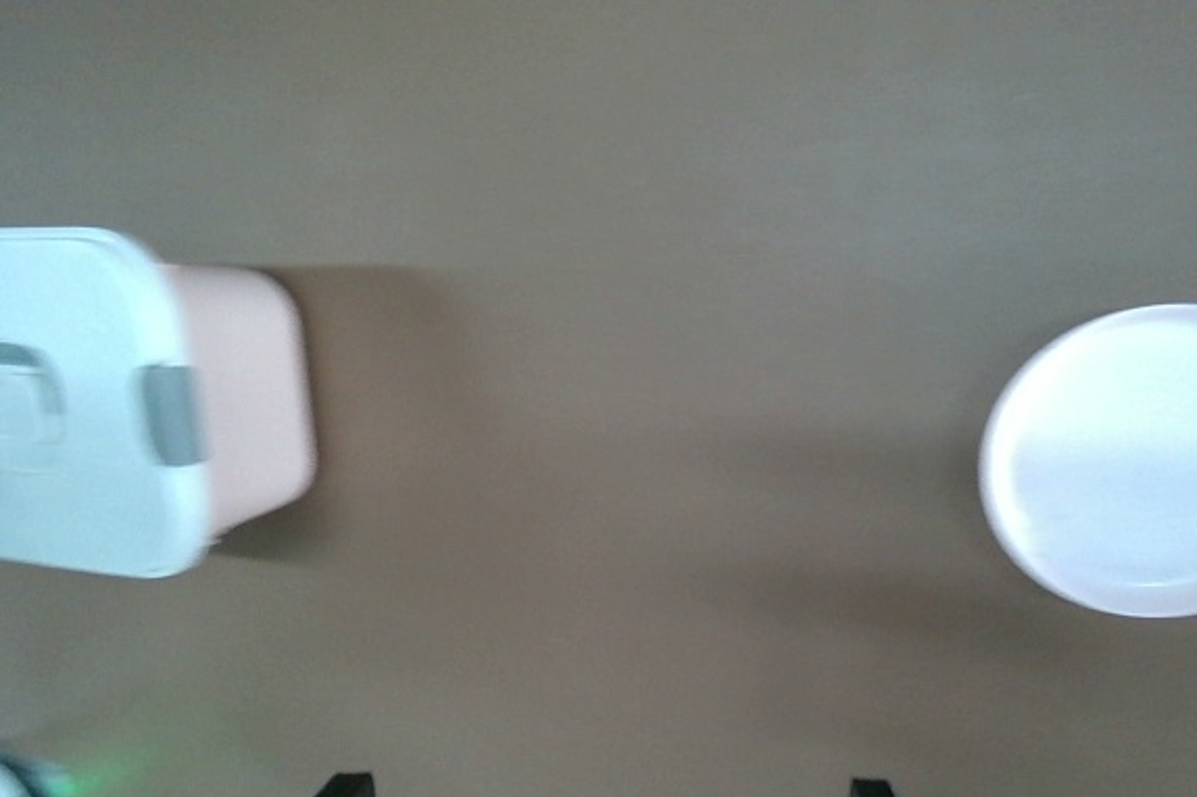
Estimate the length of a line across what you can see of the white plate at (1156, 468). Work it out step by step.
Physical size: about 18.2 cm
Edges: (1157, 307), (1157, 616)
Apparent size = 616 - 307 = 309 px
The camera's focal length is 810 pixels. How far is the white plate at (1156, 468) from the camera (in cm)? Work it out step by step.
Depth = focal length * physical size / apparent size = 810 * 18.2 / 309 = 47.7 cm
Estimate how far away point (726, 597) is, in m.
0.592
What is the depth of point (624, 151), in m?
0.541
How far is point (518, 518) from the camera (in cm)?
63.4
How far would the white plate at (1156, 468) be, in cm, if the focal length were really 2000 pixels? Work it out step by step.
Depth = focal length * physical size / apparent size = 2000 * 18.2 / 309 = 117.8 cm
